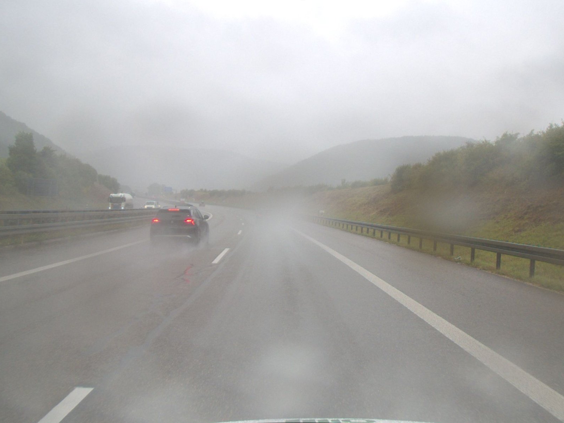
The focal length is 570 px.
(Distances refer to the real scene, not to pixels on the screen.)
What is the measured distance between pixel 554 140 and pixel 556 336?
2361 cm

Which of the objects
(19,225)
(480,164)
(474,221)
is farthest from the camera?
(480,164)

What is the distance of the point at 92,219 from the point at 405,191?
3382 centimetres

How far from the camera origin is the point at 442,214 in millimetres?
36275

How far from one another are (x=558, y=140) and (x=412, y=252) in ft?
40.7

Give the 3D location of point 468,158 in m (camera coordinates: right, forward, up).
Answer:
(13.01, 39.24, 3.51)

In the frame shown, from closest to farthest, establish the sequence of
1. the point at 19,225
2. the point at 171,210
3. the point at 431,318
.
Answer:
the point at 431,318
the point at 171,210
the point at 19,225

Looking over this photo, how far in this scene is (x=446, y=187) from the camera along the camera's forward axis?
45824mm

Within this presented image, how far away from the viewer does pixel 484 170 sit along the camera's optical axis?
38803 millimetres

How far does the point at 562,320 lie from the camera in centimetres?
795

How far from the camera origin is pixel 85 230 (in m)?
30.8

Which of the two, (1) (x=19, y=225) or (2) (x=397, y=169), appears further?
(2) (x=397, y=169)

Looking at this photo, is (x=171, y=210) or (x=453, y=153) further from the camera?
(x=453, y=153)

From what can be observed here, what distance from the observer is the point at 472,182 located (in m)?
39.6

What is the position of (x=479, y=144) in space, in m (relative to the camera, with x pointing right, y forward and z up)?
(13.78, 39.21, 4.44)

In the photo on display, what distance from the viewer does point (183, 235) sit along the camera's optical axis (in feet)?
65.7

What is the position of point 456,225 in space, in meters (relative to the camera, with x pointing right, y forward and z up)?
(9.69, 31.25, -0.75)

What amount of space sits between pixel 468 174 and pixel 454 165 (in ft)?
21.2

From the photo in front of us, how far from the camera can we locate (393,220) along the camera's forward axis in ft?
150

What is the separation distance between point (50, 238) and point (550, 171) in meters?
23.6

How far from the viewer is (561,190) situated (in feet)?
84.8

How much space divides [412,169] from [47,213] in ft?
129

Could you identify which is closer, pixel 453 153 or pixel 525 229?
pixel 525 229
